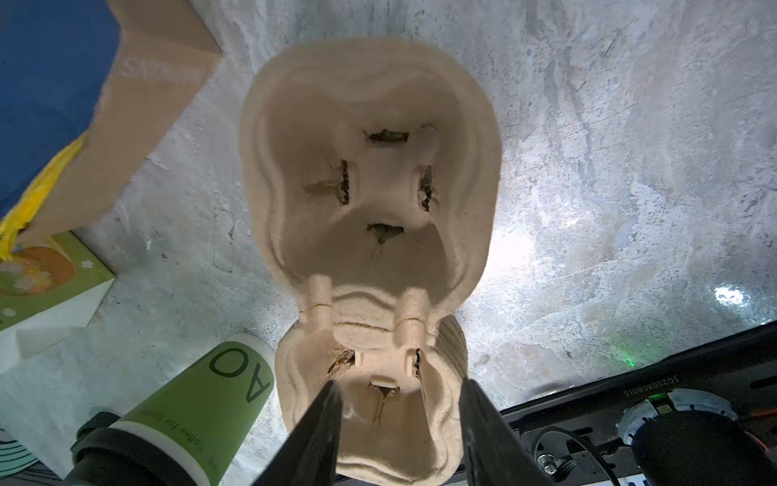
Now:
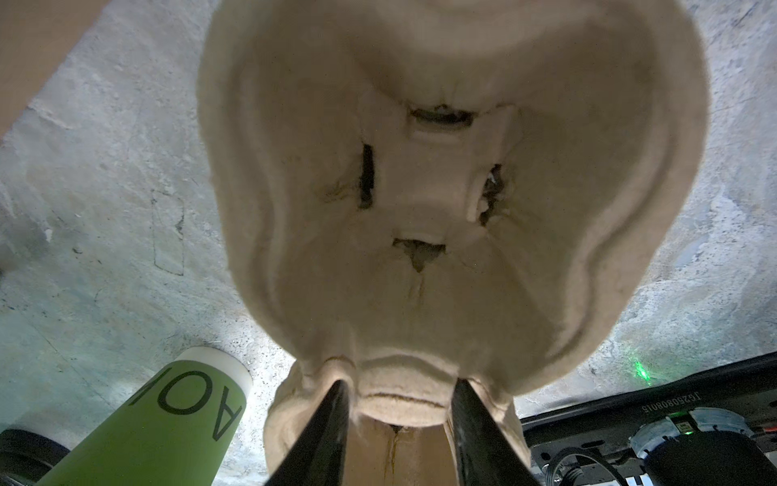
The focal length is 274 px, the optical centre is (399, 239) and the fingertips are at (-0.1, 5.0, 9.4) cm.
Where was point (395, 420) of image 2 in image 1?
[359, 346]
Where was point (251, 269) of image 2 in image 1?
[264, 232]
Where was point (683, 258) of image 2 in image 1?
[621, 239]
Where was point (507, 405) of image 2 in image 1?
[435, 331]
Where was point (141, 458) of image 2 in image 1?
[195, 400]
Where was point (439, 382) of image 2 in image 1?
[383, 309]
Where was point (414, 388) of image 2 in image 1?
[368, 315]
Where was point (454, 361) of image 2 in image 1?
[393, 295]
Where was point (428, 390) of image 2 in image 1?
[377, 317]
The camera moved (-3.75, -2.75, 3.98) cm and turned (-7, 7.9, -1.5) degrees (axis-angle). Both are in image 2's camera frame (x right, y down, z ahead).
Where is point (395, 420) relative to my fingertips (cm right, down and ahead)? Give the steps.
Same point in image 1: (359, 346)
Lens distortion: small
Without the rotation = (359, 346) rotated by (7, -7.9, 1.5) degrees = (319, 310)
Shift in y = 310 - 420 = -110 px
Pixels from centre = 310 - 239 = 71 px
Depth = (focal length · move down - pixels from centre · move ahead) / shift = (274 · (-2.75) - 71 · 3.98) / (-110) = (-753.5 - 282.58) / (-110) = -1036.08 / (-110) = 9.4 cm
Right of the camera ≈ -0.1 cm
Down from the camera ≈ 5.8 cm
Offset = (right, down, depth) - fingertips = (-0.1, 5.8, 9.4) - (-0.1, 5.0, 9.4) = (0.0, 0.8, 0.0) cm
Between the fingers? yes
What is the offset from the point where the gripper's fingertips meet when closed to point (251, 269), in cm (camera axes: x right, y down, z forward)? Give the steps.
Same point in image 1: (264, 232)
Lens distortion: small
Without the rotation = (264, 232) rotated by (7, -7.9, 1.5) degrees = (212, 192)
Shift in y = 192 - 269 = -77 px
Pixels from centre = 192 - 239 = -47 px
Depth = (focal length · move down - pixels from centre · move ahead) / shift = (274 · (-2.75) - (-47) · 3.98) / (-77) = (-753.5 - (-187.06)) / (-77) = -566.44 / (-77) = 7.4 cm
Right of the camera = (x - centre x) · depth / focal length = (251 - 399) · 7.4 / 274 = -4.0 cm
Down from the camera = (y - centre y) · depth / focal length = (269 - 239) · 7.4 / 274 = 0.8 cm
Offset = (right, down, depth) - fingertips = (-4.0, 0.8, 7.4) - (-0.1, 5.0, 9.4) = (-3.9, -4.2, -2.0) cm
Between the fingers? no
